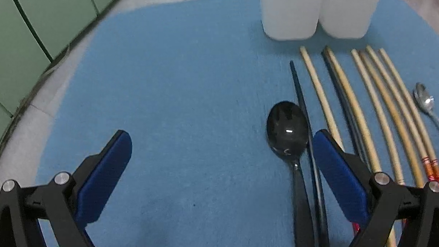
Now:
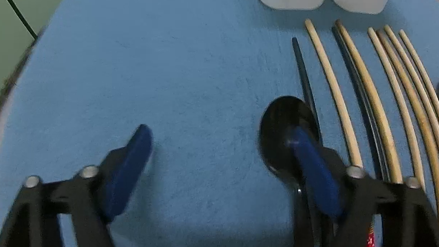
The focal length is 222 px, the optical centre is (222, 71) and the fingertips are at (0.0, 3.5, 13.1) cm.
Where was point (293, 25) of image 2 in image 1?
[291, 52]
